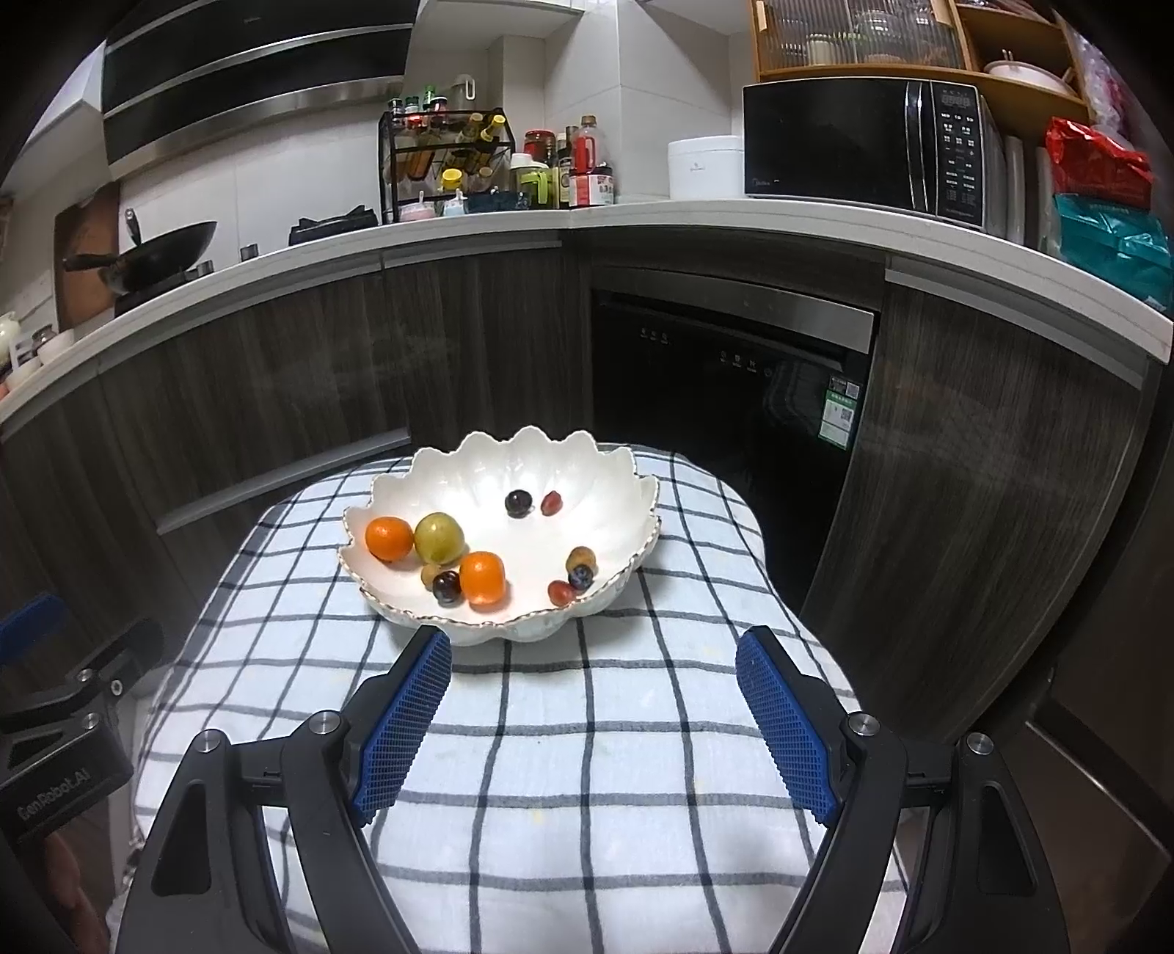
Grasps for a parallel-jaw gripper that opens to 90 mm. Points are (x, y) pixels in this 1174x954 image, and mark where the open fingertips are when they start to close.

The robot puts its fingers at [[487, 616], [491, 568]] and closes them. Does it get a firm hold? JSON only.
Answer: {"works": true}

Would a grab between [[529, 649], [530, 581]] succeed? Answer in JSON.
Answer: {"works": false, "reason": "misses"}

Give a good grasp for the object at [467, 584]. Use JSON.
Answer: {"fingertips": [[423, 586], [522, 593]]}

